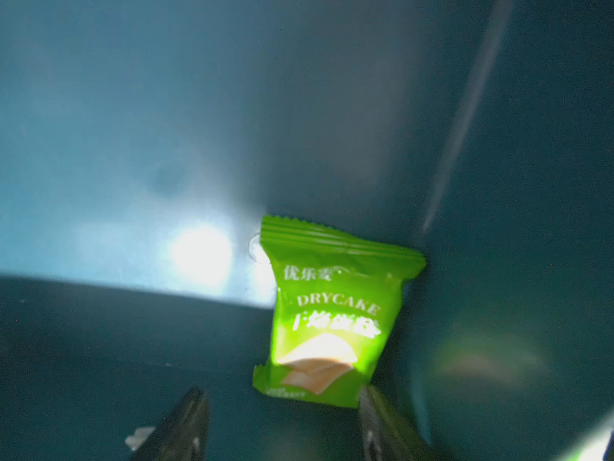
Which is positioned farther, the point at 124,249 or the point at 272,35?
the point at 124,249

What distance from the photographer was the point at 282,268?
3.60 inches

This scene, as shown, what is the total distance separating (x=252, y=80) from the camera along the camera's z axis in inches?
3.08

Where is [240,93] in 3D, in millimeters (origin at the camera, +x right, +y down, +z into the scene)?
(-21, -39, 79)

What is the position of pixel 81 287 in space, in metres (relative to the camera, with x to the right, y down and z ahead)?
(-0.102, 0.024, 0.107)

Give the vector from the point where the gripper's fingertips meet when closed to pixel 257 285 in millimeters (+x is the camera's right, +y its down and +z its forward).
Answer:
(-19, -32, 16)

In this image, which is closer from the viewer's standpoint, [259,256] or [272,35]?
[272,35]

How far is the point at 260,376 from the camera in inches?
4.93

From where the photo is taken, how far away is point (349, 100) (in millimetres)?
82

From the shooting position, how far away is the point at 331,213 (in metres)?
0.097

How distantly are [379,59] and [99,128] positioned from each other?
9.1cm

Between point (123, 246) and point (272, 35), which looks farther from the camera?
point (123, 246)

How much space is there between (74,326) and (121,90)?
10.9 cm

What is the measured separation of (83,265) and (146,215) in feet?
0.132

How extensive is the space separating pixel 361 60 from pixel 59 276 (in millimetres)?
143

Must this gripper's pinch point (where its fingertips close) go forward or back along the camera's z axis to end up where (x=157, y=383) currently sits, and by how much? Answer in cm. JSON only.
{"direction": "forward", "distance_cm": 2.7}

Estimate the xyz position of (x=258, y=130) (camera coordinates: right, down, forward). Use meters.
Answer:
(-0.016, -0.030, 0.084)

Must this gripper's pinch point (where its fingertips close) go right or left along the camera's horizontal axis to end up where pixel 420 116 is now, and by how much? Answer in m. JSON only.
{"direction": "right", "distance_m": 0.038}

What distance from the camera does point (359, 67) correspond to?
78 millimetres

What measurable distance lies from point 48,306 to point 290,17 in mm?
152

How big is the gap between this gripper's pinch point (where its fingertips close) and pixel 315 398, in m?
0.025

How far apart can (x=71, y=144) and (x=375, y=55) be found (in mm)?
102

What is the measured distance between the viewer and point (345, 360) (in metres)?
0.103

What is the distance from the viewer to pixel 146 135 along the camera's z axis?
3.26 inches

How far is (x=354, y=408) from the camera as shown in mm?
123
